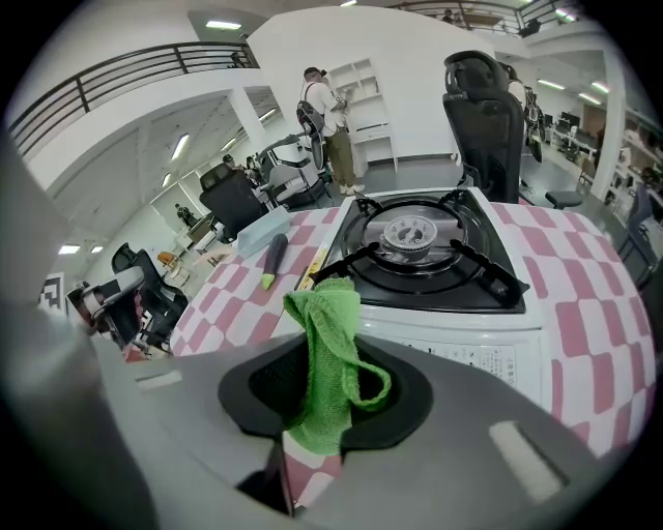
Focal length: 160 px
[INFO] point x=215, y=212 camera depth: 1.33m
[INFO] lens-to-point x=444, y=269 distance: 0.13m
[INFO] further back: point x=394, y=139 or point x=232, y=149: point x=232, y=149
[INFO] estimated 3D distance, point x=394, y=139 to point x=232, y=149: 5.44m
